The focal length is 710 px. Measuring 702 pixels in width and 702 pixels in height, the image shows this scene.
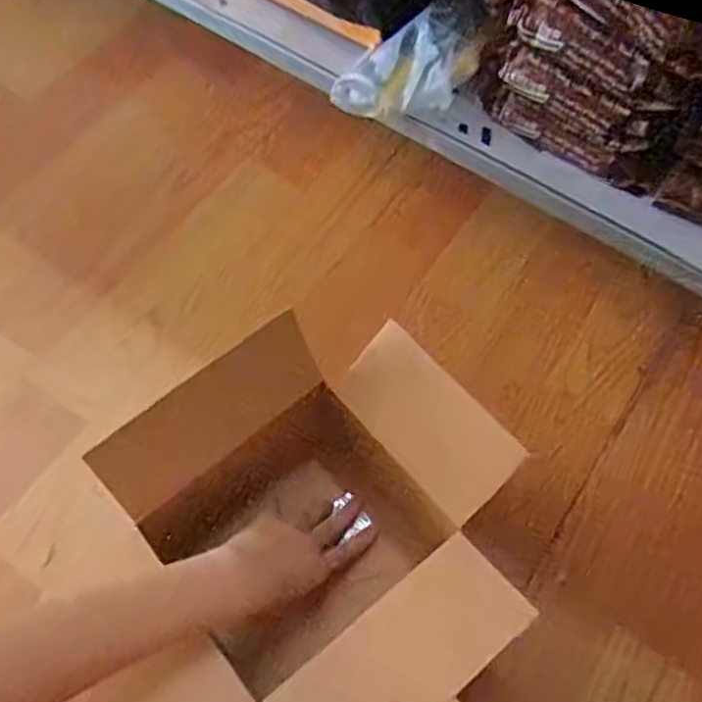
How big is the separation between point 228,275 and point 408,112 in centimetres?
23.2

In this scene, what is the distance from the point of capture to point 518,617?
0.465 meters

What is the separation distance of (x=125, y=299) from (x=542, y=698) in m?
0.526

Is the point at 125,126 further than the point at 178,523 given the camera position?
Yes

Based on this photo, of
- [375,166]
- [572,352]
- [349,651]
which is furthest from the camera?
[375,166]

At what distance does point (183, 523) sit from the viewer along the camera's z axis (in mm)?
534

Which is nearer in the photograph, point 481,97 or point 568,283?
point 481,97

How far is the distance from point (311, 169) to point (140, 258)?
0.209 meters

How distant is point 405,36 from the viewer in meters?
0.631

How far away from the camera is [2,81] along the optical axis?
33.96 inches

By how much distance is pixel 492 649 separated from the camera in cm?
45.7

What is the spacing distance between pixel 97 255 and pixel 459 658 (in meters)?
0.522

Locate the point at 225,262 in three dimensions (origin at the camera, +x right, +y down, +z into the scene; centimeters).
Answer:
(-12.7, -8.9, 71.5)

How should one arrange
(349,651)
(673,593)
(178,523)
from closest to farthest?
(349,651) < (178,523) < (673,593)

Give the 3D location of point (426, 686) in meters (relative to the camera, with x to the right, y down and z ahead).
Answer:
(0.048, 0.215, 0.452)

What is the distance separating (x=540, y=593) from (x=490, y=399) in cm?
18.3

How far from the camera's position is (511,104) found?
0.652 meters

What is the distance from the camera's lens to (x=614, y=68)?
557 mm

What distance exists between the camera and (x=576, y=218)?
0.690m

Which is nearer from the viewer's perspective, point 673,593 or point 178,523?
point 178,523

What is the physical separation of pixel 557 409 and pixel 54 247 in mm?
536

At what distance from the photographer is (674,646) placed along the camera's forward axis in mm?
597

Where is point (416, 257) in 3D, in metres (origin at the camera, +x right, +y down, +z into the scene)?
(0.069, -0.099, 0.753)
